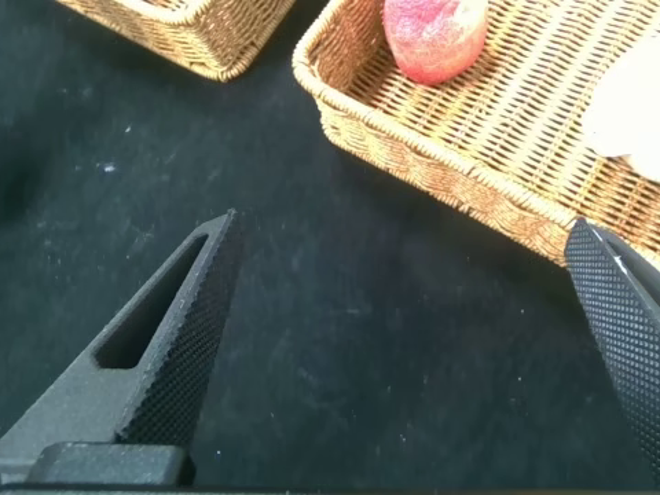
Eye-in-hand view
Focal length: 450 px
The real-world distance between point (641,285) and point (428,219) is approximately 20.8 centimeters.
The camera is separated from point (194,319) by 10.0 centimeters.
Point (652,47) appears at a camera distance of 21.6 centimeters.
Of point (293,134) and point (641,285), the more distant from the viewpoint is point (293,134).
